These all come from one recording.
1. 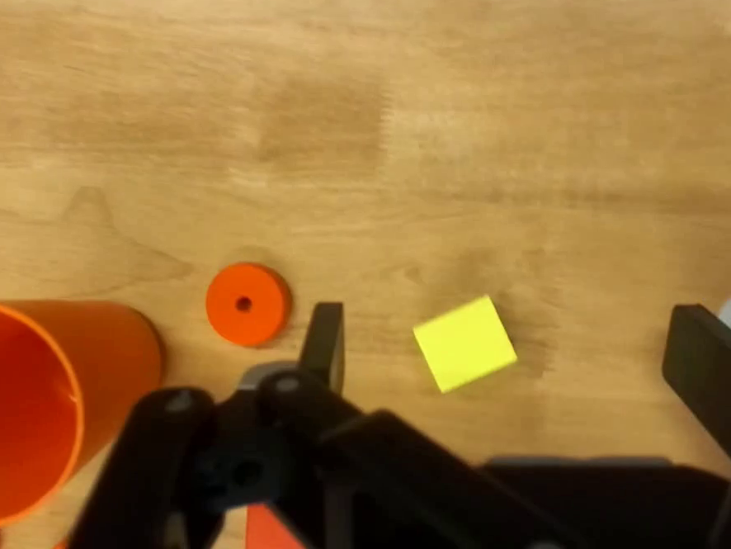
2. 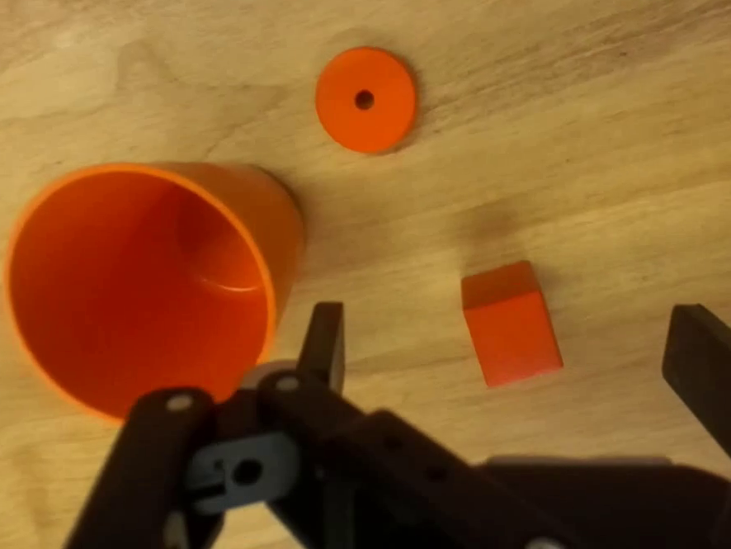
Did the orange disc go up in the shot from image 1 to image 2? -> yes
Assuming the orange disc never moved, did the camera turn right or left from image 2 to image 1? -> right
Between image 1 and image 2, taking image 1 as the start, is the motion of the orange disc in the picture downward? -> no
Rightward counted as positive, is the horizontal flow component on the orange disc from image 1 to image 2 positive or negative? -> positive
